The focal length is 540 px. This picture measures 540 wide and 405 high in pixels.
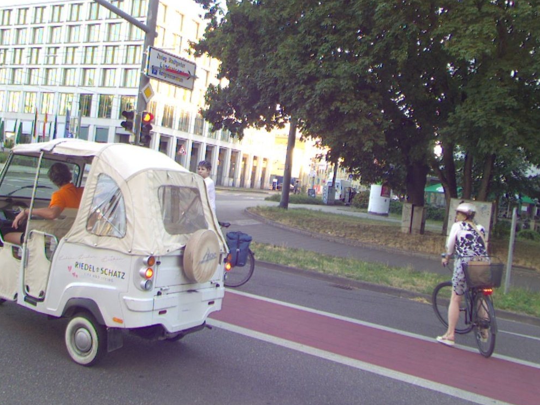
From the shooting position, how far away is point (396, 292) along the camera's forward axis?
1030cm

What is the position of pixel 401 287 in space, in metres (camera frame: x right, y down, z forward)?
(2.46, 1.55, 10.53)

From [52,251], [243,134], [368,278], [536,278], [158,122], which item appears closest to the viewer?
[52,251]

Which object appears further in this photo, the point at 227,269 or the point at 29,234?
the point at 29,234

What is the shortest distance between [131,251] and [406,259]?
12.3 m

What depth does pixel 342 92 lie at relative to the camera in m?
14.0

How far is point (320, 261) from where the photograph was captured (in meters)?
12.7

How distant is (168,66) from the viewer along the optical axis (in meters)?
14.4

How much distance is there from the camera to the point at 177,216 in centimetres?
530

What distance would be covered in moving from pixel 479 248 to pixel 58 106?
75.6 metres

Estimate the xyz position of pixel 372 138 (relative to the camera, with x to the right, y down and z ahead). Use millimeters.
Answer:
(2670, -1628, 14430)

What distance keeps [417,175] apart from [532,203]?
21.4 metres

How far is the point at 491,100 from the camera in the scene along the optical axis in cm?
1285

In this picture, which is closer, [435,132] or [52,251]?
[52,251]

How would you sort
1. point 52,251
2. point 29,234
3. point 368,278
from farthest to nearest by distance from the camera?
point 368,278
point 29,234
point 52,251

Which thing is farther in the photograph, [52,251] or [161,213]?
[52,251]

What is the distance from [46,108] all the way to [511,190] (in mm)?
54643

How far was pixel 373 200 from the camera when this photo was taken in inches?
1480

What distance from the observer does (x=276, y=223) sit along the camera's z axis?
1988 cm

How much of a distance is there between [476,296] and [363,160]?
14.5 metres

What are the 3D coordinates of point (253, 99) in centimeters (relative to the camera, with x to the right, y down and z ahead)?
(-59, -339, 1836)

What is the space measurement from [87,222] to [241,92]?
1447cm

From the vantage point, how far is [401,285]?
1065cm
